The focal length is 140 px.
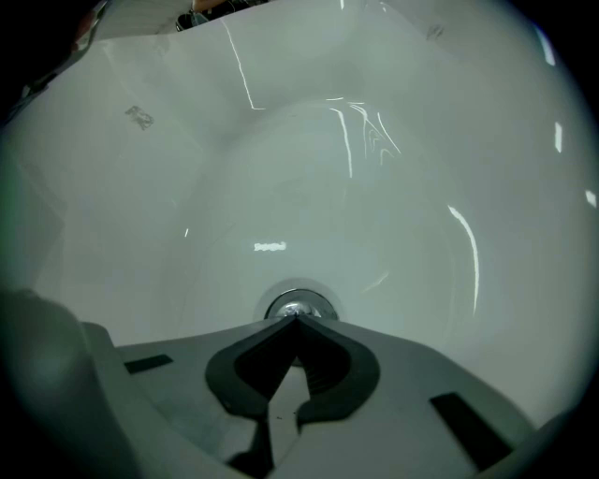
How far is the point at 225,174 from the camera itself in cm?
29.8

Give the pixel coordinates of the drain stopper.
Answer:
(298, 306)
